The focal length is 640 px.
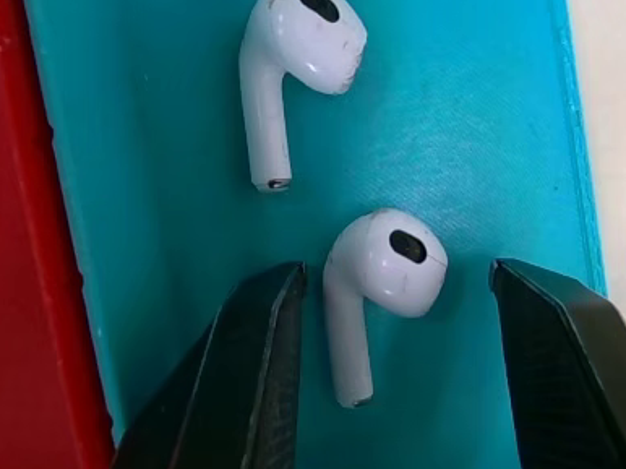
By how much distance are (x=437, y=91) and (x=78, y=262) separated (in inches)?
2.37

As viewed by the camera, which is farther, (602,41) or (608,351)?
(602,41)

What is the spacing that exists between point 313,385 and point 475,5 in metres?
0.07

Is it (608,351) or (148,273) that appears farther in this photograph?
(148,273)

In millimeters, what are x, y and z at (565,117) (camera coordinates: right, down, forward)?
(44, -20, 108)

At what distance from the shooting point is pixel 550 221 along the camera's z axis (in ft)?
0.36

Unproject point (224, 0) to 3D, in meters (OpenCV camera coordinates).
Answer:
(-0.013, -0.036, 0.097)

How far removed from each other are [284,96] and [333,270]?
1.08 inches

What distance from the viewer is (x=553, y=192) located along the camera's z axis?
0.357ft

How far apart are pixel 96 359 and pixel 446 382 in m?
0.06

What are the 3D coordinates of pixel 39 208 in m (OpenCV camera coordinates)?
(-0.033, -0.003, 0.079)

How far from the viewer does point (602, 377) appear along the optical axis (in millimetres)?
63

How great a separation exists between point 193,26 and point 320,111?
0.02 meters

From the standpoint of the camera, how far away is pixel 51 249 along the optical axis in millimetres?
80

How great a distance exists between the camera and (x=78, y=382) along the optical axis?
0.08 m

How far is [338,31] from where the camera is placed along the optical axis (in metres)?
0.08

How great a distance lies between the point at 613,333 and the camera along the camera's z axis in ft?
0.22

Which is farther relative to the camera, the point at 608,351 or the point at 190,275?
the point at 190,275

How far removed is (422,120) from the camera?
0.10m

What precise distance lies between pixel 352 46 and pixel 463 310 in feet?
0.16

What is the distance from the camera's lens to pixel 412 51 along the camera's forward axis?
101mm
